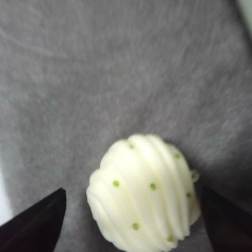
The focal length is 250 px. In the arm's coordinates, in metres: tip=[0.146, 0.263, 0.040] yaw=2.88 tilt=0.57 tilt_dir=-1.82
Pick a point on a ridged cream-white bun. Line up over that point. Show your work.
Ridged cream-white bun: pixel (143, 192)
Going straight down, the gripper lands at: (135, 196)
Error right in the image ≈ 0.003 m
Error up in the image ≈ 0.002 m
Image right, in the arm's axes = (cos(yaw), sin(yaw)) = (cos(2.88), sin(2.88)) = (-0.966, 0.259)
Image up, in the arm's axes = (-sin(yaw), cos(yaw)) = (-0.259, -0.966)
Move = error right · image right + error up · image up = 0.003 · (-0.966, 0.259) + 0.002 · (-0.259, -0.966) = (-0.003, -0.001) m
New position = tip + move = (0.146, 0.263) + (-0.003, -0.001) = (0.143, 0.262) m
Length of the move = √((-0.003)² + (-0.001)²) = 0.003 m
Already lined up (within 0.02 m)? 0.003 < 0.02, so yes
